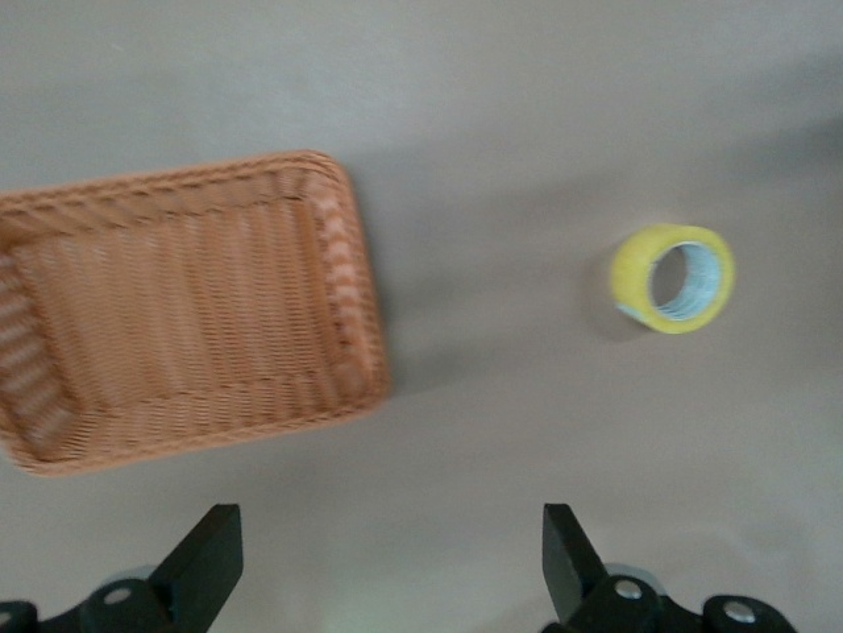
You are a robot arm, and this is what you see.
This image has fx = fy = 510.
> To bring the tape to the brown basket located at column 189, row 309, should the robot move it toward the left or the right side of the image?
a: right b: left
b
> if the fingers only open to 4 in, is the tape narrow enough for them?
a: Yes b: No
b
